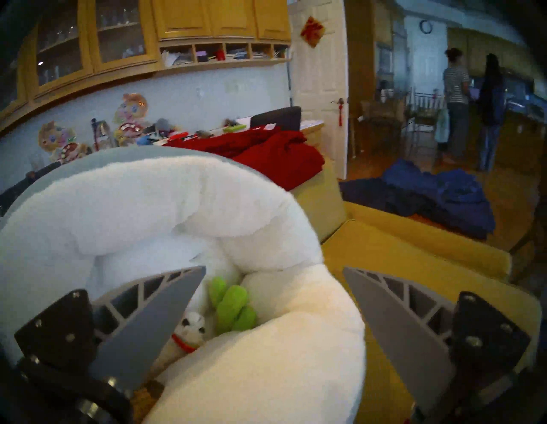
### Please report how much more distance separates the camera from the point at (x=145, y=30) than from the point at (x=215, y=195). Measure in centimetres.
78.7 centimetres.

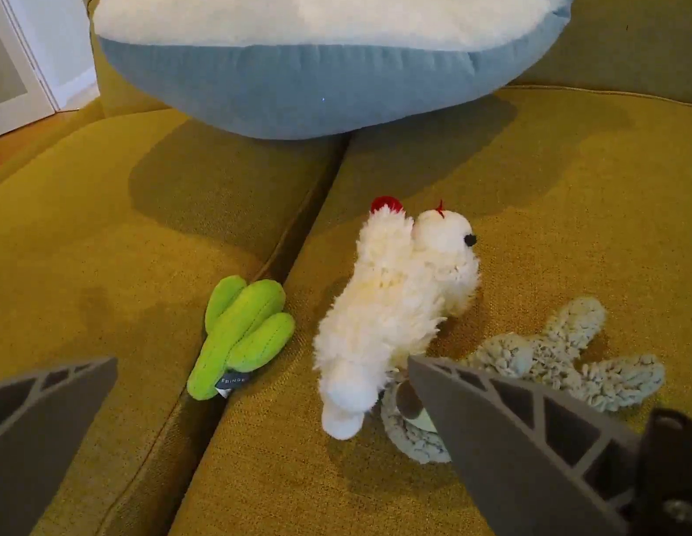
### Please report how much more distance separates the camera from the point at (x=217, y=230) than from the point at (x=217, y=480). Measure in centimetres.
15.9 centimetres.

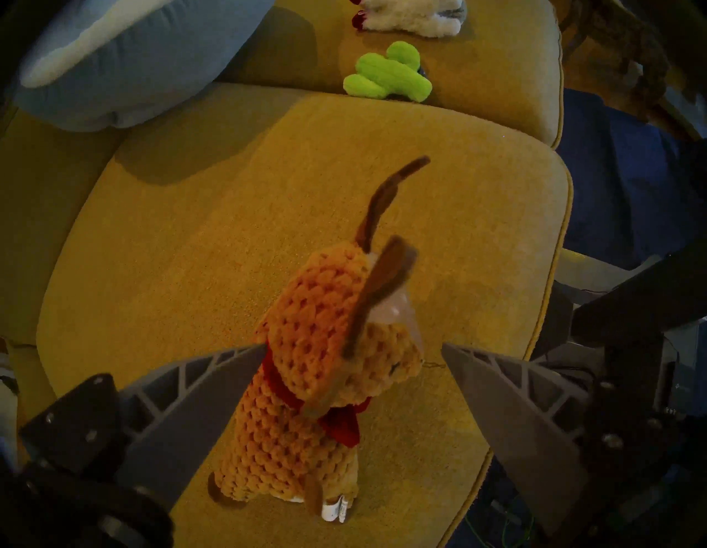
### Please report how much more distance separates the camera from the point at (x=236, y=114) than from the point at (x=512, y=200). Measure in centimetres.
9.9 centimetres.

